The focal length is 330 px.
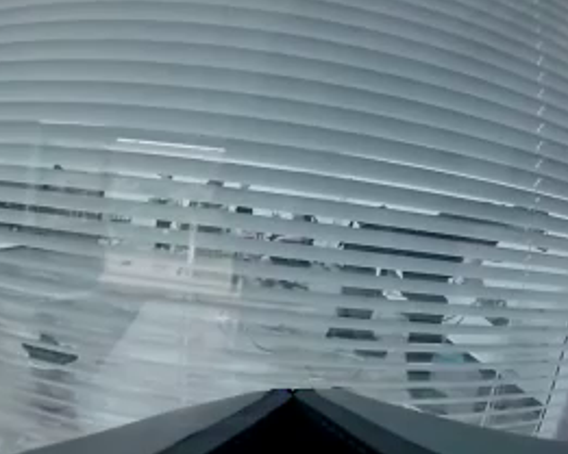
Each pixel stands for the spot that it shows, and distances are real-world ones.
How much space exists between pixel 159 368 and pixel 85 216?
159 mm

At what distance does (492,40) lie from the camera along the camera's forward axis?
309 mm

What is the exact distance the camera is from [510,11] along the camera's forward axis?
310 millimetres

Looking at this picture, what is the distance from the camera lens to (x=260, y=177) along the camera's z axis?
0.947 feet

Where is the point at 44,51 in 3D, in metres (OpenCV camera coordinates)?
(-0.237, -0.176, 0.261)

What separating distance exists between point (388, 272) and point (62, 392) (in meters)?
0.354

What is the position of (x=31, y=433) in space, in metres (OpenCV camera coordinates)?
(-0.284, 0.232, 0.278)

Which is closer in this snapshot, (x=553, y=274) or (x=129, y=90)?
(x=129, y=90)

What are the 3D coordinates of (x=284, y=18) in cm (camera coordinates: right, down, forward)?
(0.0, -19.9, 28.2)

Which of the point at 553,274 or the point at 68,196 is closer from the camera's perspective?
the point at 68,196

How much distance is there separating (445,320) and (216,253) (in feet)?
0.786

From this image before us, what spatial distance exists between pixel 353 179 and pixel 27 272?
1.076 feet

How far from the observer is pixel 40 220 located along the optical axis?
0.270m

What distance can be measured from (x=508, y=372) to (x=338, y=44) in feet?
1.345

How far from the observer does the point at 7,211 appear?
266 mm

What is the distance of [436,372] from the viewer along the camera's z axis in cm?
31.6

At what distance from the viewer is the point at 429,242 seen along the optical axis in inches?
12.12

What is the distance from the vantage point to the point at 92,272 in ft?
0.912

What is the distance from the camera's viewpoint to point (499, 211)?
31.3 cm

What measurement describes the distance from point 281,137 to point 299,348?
0.197 m
